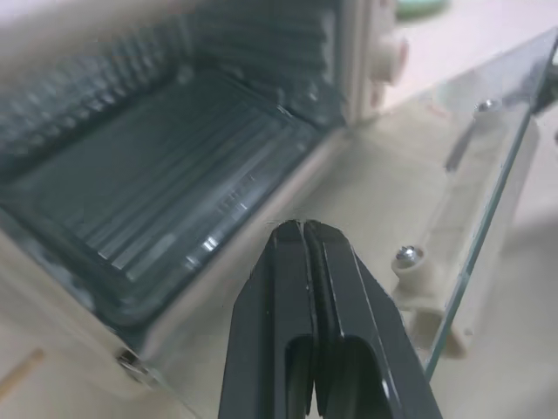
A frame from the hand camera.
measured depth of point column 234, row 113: 31 cm.
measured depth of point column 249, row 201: 24 cm.
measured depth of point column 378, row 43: 27 cm.
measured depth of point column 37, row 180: 24 cm.
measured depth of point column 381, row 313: 6 cm.
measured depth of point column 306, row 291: 7 cm.
